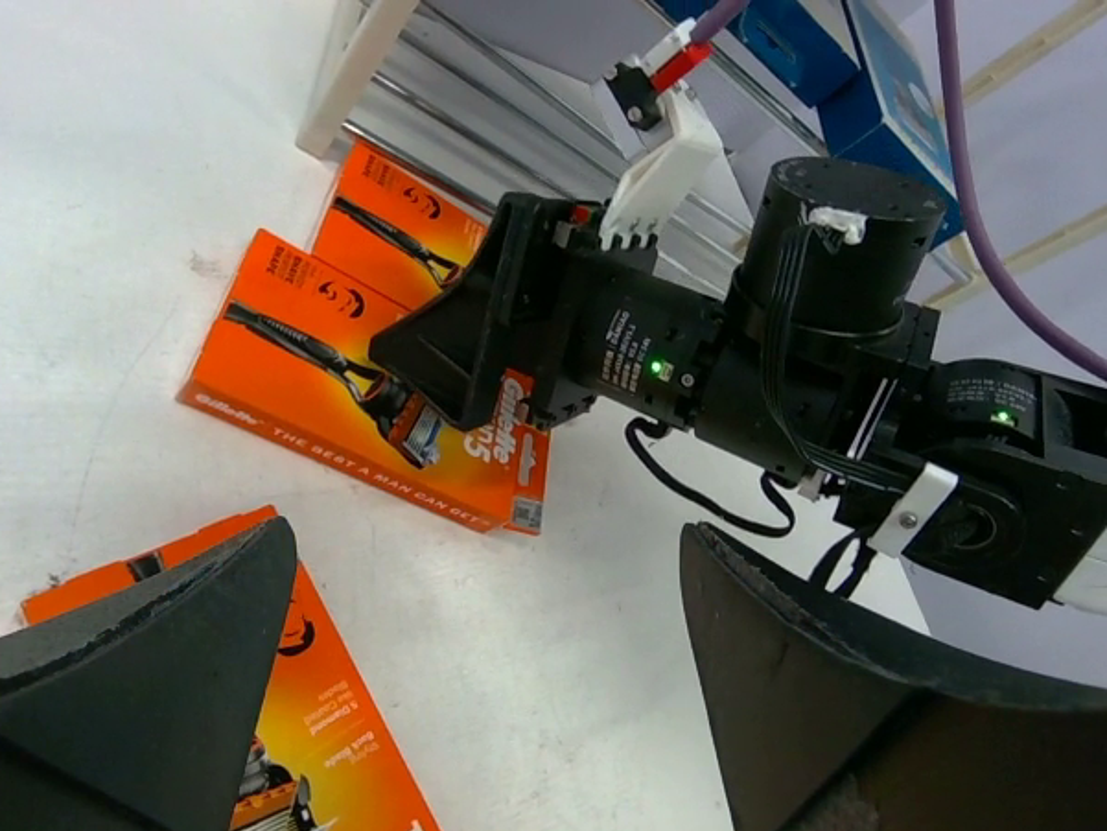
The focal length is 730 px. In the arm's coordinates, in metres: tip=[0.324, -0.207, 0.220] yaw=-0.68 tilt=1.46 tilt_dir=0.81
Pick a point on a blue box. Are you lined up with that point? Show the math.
Blue box: at (879, 120)
Going straight down, the gripper lands at: (201, 699)
Gap right in the picture ~ 0.223 m
Gap up in the picture ~ 0.298 m
Picture right, in the arm's axes = (cos(yaw), sin(yaw)) = (cos(-0.68), sin(-0.68)) = (0.778, -0.629)
Picture up, in the arm's axes = (-sin(yaw), cos(yaw)) = (0.629, 0.778)
Move = gap right * picture right + gap up * picture up = 0.223 * (0.778, -0.629) + 0.298 * (0.629, 0.778) = (0.361, 0.092) m
Goal = tip + move = (0.324, -0.207) + (0.361, 0.092) = (0.685, -0.115) m
Distance to move = sqrt(0.361**2 + 0.092**2) = 0.373 m
Lined up (within 0.02 m)? 0.373 >= 0.02, so no
